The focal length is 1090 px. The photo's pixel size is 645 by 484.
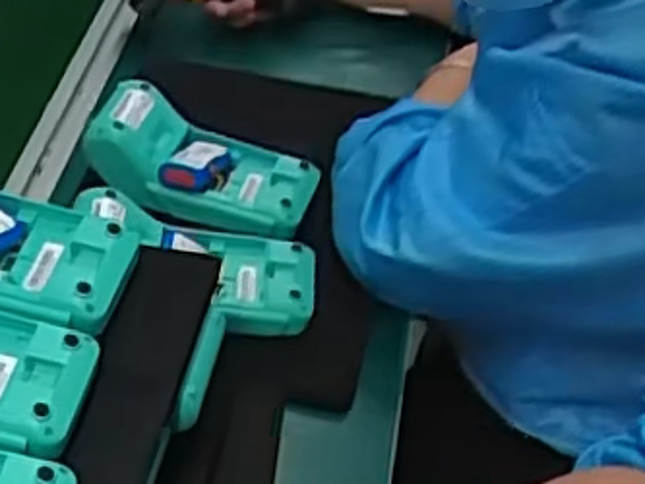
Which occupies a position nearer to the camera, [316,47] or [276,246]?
[276,246]

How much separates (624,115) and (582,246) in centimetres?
9.6

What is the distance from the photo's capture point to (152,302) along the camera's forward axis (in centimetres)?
60.3

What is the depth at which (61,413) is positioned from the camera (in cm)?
52.1

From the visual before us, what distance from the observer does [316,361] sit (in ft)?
2.50

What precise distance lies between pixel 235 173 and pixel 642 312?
0.31 meters

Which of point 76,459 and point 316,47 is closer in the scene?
point 76,459

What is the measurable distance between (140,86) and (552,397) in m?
0.39

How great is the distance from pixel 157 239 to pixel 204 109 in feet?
0.44

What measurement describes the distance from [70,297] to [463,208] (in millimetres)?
266

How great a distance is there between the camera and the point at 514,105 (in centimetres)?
67.5

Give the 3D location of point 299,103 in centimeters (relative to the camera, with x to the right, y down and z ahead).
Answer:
(-2.0, -11.3, 91.0)

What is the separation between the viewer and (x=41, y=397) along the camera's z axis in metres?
0.52

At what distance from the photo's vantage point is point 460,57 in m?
0.89

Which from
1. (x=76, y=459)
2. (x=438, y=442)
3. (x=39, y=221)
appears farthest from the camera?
(x=438, y=442)

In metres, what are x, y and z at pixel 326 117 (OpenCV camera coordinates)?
(0.002, -0.099, 0.892)

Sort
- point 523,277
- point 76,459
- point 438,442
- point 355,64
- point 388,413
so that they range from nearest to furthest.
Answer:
1. point 76,459
2. point 523,277
3. point 388,413
4. point 438,442
5. point 355,64

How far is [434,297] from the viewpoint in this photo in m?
0.74

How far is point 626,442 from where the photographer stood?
0.43 m

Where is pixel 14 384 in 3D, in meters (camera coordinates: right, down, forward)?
(-0.154, 0.071, 0.532)

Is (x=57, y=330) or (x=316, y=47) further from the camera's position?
(x=316, y=47)

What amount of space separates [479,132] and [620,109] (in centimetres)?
10.7

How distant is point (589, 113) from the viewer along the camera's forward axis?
0.63 meters
